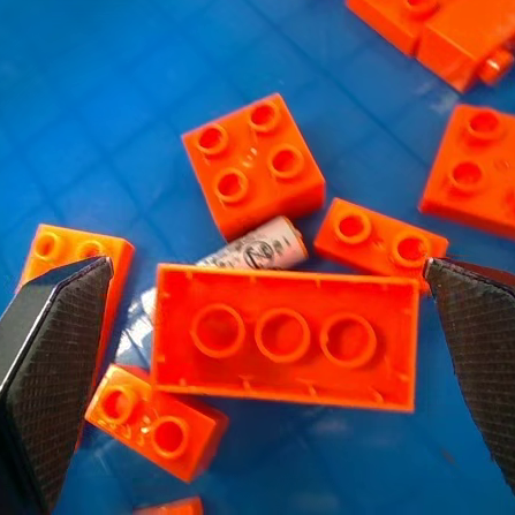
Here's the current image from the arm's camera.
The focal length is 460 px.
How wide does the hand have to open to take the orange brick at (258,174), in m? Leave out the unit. 0.033
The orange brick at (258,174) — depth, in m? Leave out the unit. 0.134
